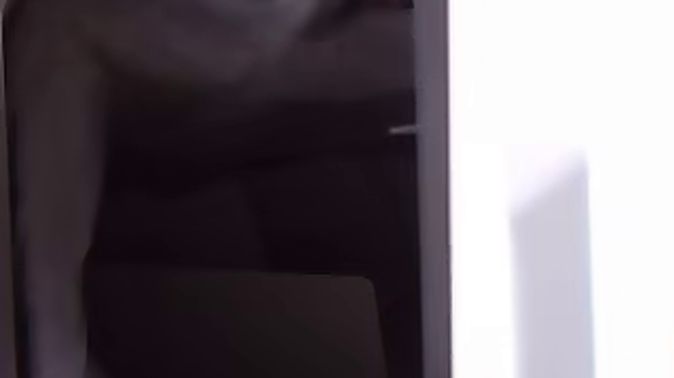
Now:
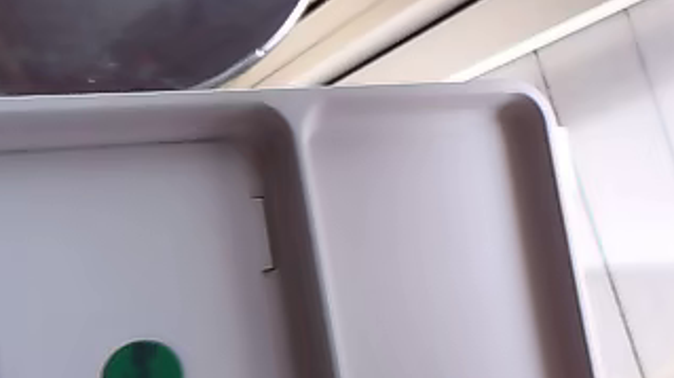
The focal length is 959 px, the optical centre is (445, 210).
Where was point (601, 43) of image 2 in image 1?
out of view
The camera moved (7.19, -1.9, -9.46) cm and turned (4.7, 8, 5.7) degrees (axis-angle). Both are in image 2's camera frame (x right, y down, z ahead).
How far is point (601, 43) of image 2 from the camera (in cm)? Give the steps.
Same point in image 1: out of view, so can't triangulate
Estimated depth ≈ 69.9 cm
